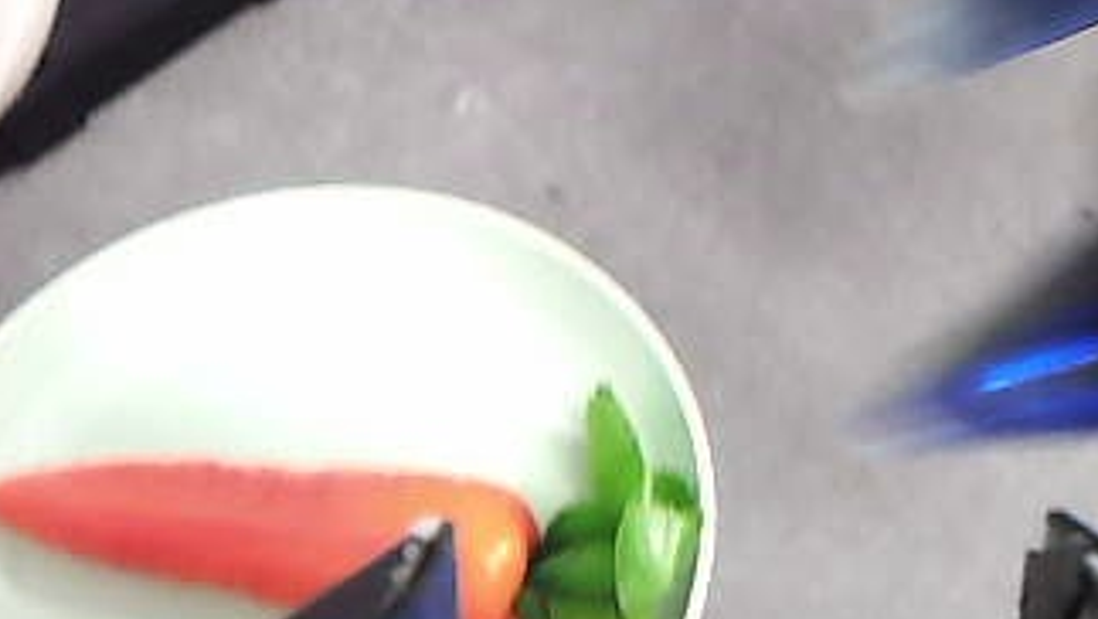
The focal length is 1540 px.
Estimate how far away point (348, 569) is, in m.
0.365
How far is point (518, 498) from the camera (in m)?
0.391
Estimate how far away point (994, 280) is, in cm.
47.1
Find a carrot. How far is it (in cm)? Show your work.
Location: (273, 535)
Endpoints: (243, 594), (269, 467)
Apparent size = sqrt((269 - 243)^2 + (594 - 467)^2) = 130 px
Real size: about 3.1 cm
Distance = focal length * real size / apparent size = 1540 * 3.1 / 130 = 36.7 cm
